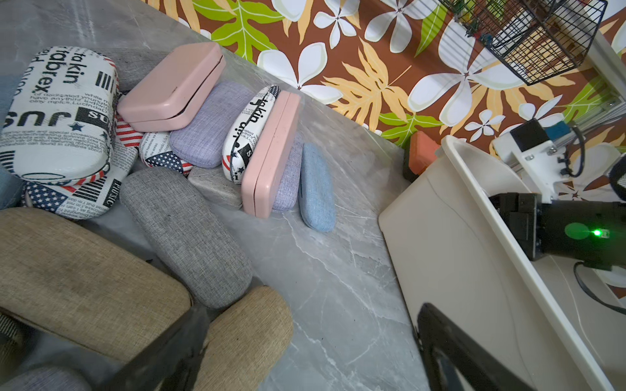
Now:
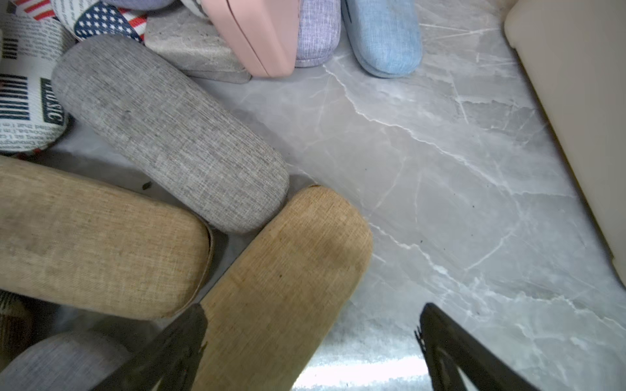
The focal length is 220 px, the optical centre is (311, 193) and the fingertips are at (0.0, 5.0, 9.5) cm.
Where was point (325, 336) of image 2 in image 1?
[255, 389]
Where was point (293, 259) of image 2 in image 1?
[247, 330]
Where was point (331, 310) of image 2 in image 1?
[262, 370]
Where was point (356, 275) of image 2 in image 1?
[281, 348]
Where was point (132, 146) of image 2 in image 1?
[166, 236]
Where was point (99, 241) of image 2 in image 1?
[126, 294]
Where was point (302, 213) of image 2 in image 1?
[257, 301]
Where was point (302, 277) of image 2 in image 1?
[250, 342]
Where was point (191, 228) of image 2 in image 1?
[186, 297]
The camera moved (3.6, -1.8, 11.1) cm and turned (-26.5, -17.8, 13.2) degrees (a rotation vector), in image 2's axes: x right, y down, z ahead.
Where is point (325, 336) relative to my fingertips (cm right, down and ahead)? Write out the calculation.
Match in image 1: (255, 389)
Lens distortion: small
Without the rotation = (255, 389) rotated by (26.5, 17.8, -13.2) degrees = (355, 251)
Parallax in y = 251 - 336 = -85 px
Pixels from centre = 251 - 193 = 58 px
Depth = (focal length × move down - pixels from centre × move ahead) / parallax = (220 × (-1.8) - 58 × 11.1) / (-85) = (-396 - 643.8) / (-85) = -1039.8 / (-85) = 12.2 cm
Right of the camera ≈ 0.8 cm
Down from the camera ≈ 7.5 cm
Offset = (right, down, depth) - fingertips = (0.8, 7.5, 12.2) - (0.0, 5.0, 9.5) = (0.8, 2.5, 2.7) cm
Would closing now pinch that exact spot? no
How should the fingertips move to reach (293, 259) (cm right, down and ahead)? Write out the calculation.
Match in image 1: (247, 330)
Lens distortion: small, but non-square pixels can throw off triangulation
Estimated depth ≈ 11.9 cm
Right of the camera ≈ -1.0 cm
Down from the camera ≈ 3.4 cm
Offset = (right, down, depth) - fingertips = (-1.0, 3.4, 11.9) - (0.0, 5.0, 9.5) = (-1.0, -1.6, 2.4) cm
Would closing now pinch that exact spot? no
